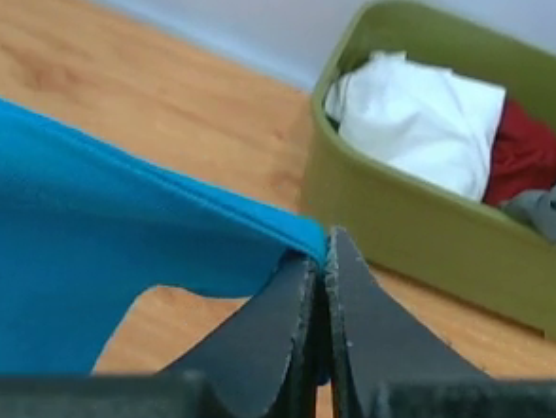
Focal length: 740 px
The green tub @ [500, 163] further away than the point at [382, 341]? Yes
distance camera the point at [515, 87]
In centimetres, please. The camera is 82.8 cm from the point at [515, 87].
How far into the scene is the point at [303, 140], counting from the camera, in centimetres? Depth: 87.1 cm.
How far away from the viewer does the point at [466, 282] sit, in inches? 28.7 in or so.
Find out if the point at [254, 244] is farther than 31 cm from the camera No
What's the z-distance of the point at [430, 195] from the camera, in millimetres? It's 636 mm away.
